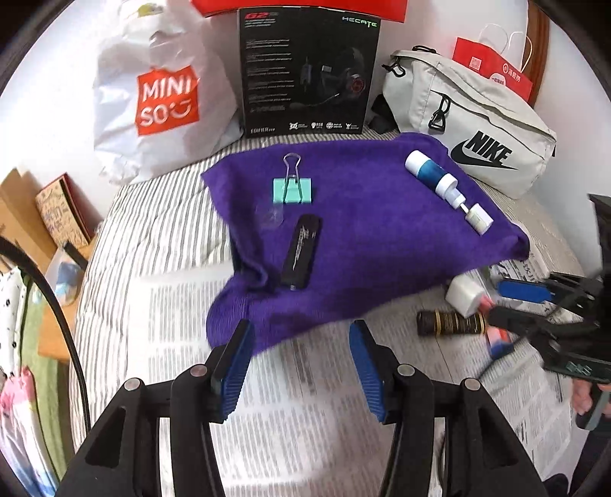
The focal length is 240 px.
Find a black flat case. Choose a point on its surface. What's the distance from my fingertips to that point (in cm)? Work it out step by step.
Where the fingertips would meet: pixel (301, 326), depth ≈ 13.1 cm
Black flat case: pixel (301, 256), depth ≈ 20.1 cm
Ahead = object depth - fingertip depth = 20.1 - 13.1 = 7.0 cm
Right of the fingertips ≈ 0.0 cm
Down from the fingertips ≈ -4.3 cm
Total distance = sqrt(ahead^2 + right^2 + down^2) = sqrt(7.0^2 + 0.0^2 + (-4.3)^2) = 8.2 cm
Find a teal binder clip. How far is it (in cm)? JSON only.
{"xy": [293, 187], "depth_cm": 24.6}
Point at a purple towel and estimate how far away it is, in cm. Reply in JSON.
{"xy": [363, 229], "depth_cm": 23.4}
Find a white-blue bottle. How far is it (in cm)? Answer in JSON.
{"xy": [445, 185], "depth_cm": 25.2}
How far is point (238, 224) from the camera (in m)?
0.199
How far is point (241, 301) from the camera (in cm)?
15.0
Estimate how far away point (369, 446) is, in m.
0.125
